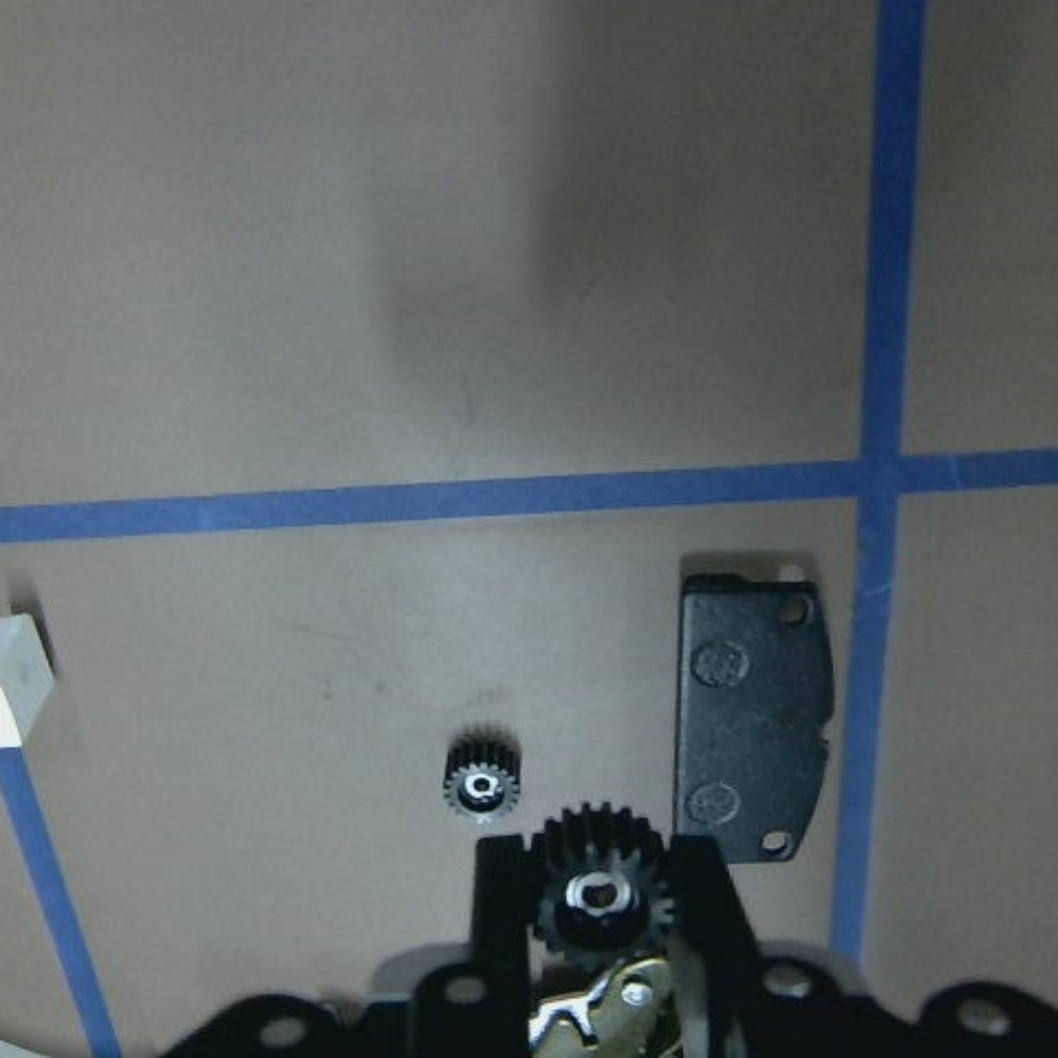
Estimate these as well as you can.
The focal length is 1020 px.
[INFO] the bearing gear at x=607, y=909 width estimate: 1.8 cm
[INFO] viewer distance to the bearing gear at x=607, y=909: 15.3 cm
